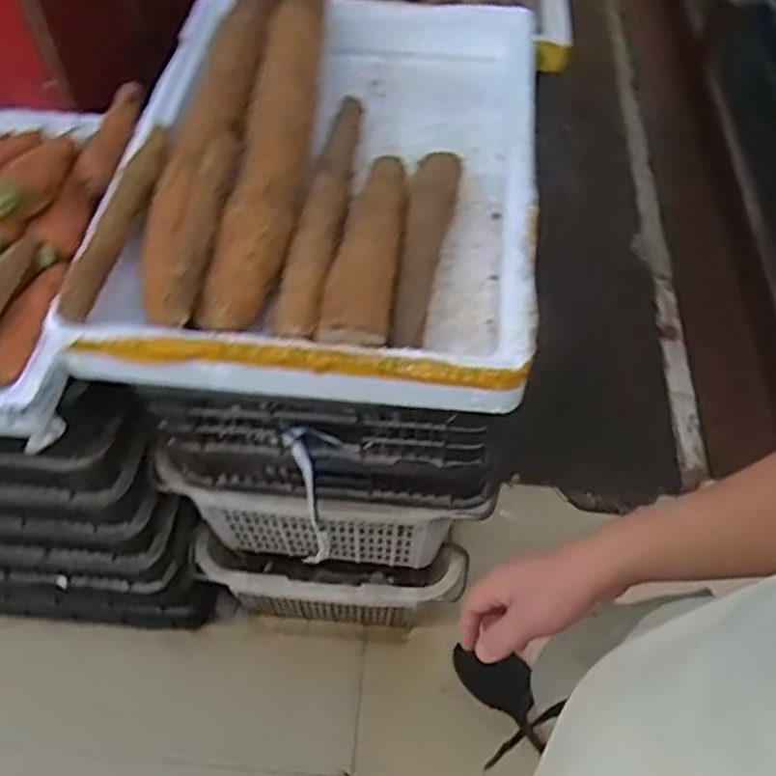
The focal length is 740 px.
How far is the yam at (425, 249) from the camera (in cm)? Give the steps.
Edge pixels: (440, 151), (401, 347)
Actual size ≈ 20.1 cm
Size in the image = sqrt((440 - 401)^2 + (347 - 151)^2) = 200 px
Distance = focal length * actual size / size in the image = 740 * 20.1 / 200 = 74.4 cm
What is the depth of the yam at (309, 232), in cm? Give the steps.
Edge pixels: (355, 98), (288, 337)
Actual size ≈ 25.8 cm
Size in the image = sqrt((355 - 288)^2 + (337 - 98)^2) = 248 px
Distance = focal length * actual size / size in the image = 740 * 25.8 / 248 = 77.0 cm
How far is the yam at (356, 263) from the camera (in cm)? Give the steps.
Edge pixels: (383, 156), (356, 345)
Actual size ≈ 19.1 cm
Size in the image = sqrt((383 - 356)^2 + (345 - 156)^2) = 191 px
Distance = focal length * actual size / size in the image = 740 * 19.1 / 191 = 74.0 cm
